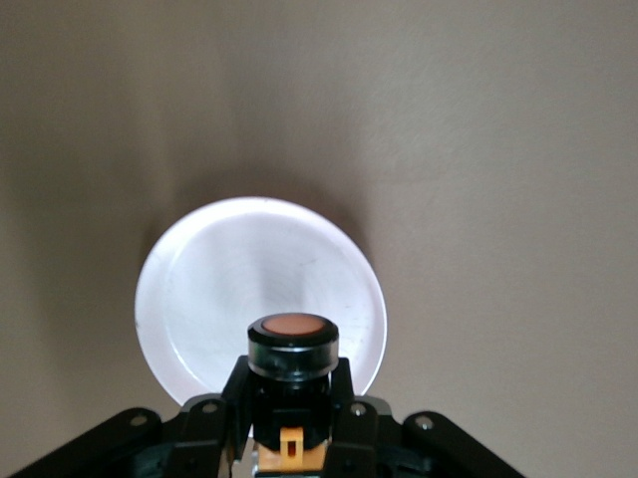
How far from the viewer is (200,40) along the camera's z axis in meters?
0.263

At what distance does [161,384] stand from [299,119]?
22.4cm

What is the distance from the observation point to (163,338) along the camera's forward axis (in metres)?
0.300

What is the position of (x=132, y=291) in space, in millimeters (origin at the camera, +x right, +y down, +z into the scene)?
(-150, 40, 304)

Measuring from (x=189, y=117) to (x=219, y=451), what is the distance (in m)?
0.239

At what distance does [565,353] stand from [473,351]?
0.068 metres

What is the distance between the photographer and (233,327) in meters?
0.298

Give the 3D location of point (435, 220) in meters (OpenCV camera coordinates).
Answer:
(0.081, -0.014, 0.274)

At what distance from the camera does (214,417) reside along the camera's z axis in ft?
0.369

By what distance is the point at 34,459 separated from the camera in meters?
0.343

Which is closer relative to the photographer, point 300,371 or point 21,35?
point 300,371

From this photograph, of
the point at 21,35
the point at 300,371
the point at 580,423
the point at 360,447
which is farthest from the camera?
the point at 580,423

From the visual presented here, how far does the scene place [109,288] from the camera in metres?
0.305

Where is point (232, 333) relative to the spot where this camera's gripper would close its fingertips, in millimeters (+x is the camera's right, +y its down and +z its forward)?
(-58, 12, 135)

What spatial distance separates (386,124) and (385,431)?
204 millimetres

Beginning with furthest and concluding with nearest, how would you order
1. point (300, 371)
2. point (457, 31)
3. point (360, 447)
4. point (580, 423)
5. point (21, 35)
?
point (580, 423) > point (21, 35) > point (457, 31) > point (300, 371) > point (360, 447)

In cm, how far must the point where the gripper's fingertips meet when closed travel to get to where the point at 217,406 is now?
5.2

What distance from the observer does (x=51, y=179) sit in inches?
11.46

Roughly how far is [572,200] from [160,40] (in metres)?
0.305

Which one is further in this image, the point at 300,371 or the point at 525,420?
the point at 525,420

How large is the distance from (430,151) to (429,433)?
20.2 cm

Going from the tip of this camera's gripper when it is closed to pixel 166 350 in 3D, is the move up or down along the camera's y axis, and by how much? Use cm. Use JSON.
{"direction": "down", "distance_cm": 2.6}

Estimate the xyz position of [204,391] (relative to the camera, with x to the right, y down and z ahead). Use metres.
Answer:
(-0.093, 0.120, 0.305)

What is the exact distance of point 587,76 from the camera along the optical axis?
9.75 inches

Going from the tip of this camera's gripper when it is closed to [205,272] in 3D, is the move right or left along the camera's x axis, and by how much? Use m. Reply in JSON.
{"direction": "left", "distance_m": 0.076}

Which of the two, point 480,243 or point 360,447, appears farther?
point 480,243

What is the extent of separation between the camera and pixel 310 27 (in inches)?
10.07
